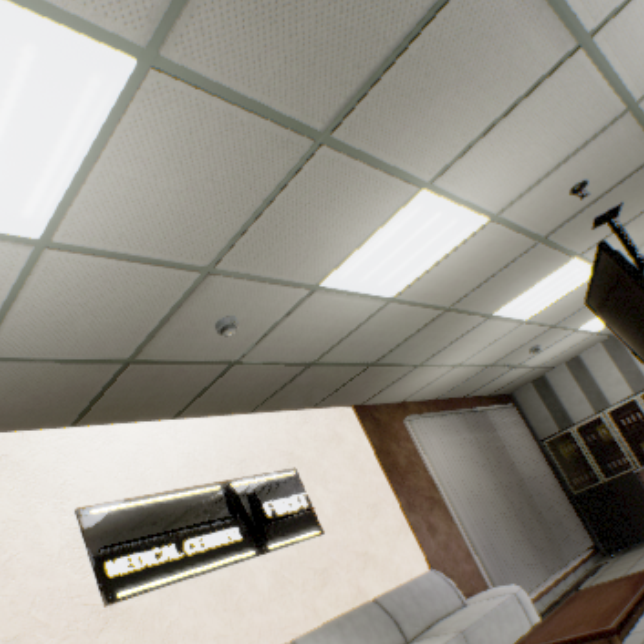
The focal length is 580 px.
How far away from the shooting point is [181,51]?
7.44ft

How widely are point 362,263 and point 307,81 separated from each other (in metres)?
1.74

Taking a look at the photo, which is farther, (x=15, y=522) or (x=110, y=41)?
(x=15, y=522)

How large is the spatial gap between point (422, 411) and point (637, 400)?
3643mm

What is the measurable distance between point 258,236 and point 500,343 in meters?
5.22

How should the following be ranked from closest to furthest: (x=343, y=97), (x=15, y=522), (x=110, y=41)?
(x=110, y=41) → (x=343, y=97) → (x=15, y=522)

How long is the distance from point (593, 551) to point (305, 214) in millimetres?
9394

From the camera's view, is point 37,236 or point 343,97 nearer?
point 37,236

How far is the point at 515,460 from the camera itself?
31.5ft

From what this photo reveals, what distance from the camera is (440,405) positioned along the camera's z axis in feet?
30.2

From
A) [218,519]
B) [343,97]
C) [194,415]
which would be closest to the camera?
[343,97]

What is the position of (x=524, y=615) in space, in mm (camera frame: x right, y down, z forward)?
(2048, 2998, 5697)

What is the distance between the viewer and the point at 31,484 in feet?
12.9

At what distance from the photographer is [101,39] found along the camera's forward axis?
6.89ft

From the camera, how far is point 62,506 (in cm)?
399

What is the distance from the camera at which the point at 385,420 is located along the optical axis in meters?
7.84

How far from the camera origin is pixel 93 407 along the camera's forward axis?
431 centimetres

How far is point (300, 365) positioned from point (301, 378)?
35 cm

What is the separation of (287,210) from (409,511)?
15.7ft

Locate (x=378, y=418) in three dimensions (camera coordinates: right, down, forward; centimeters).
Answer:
(73, 133, 774)

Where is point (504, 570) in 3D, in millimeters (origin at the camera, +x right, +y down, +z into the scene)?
(2375, 3277, 7430)

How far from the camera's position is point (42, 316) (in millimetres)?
3129

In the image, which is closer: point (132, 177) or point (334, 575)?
point (132, 177)
